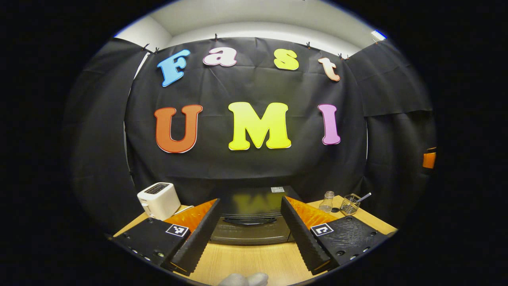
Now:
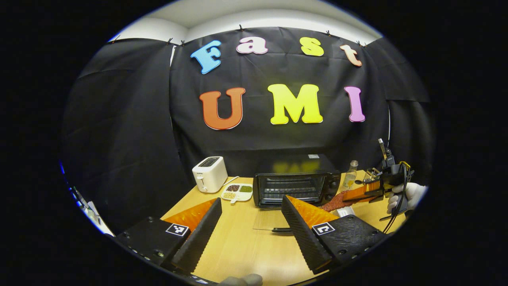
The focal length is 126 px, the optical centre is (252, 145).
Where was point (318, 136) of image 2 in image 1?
[285, 164]
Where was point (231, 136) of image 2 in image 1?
[183, 161]
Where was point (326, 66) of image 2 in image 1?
[299, 82]
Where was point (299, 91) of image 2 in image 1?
[264, 110]
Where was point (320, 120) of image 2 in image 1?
[288, 145]
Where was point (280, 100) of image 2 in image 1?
[242, 122]
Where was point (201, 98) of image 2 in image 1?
[155, 115]
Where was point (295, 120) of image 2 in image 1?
[258, 145]
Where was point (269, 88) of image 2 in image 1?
[230, 107]
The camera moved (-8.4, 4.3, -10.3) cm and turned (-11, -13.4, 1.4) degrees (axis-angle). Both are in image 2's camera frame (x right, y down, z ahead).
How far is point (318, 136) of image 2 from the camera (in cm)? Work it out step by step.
In image 1: (285, 164)
Lens distortion: too large to triangulate
Depth ~ 70.6 cm
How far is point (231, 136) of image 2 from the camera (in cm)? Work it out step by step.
In image 1: (183, 161)
Lens distortion: too large to triangulate
Depth ~ 76.6 cm
